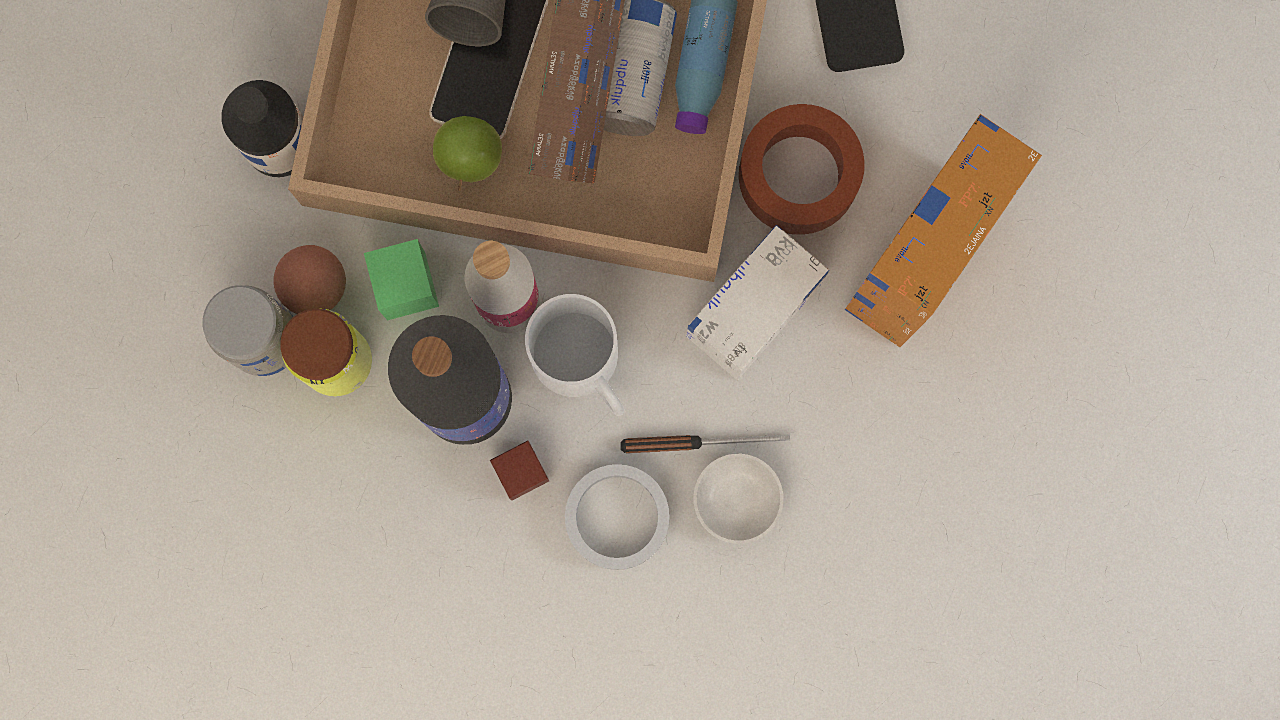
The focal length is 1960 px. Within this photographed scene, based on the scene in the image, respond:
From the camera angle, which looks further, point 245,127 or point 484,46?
point 484,46

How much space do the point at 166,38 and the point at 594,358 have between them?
0.519 metres

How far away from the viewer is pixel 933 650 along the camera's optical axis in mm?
1818

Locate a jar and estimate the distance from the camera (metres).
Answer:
(326,352), 1.728 metres

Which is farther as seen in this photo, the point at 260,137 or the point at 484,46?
the point at 484,46

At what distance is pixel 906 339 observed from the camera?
180.2cm

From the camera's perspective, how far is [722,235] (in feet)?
5.877

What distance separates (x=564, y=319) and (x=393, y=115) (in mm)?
258

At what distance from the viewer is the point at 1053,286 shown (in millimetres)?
1862

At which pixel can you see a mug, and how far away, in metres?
(574, 348), 1.849 metres

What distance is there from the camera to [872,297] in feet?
5.690

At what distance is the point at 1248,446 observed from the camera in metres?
1.843

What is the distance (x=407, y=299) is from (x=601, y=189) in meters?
0.220

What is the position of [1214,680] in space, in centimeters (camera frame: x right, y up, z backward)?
(53.2, -29.7, -181.5)

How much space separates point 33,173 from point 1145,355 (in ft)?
3.520

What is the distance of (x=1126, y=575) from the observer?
1.827 m

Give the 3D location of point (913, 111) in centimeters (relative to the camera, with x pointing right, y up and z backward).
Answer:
(26.3, 23.9, -188.3)

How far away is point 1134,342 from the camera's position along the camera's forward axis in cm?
185.5
